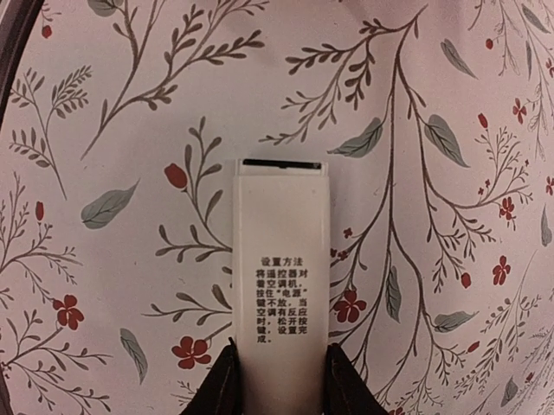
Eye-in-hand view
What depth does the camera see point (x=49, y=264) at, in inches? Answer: 4.2 in
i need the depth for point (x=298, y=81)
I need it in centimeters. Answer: 11.1 cm
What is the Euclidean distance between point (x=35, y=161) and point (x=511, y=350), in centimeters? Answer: 29.7 cm
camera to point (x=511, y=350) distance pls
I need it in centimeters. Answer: 14.1 cm
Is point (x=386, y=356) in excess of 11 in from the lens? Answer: no
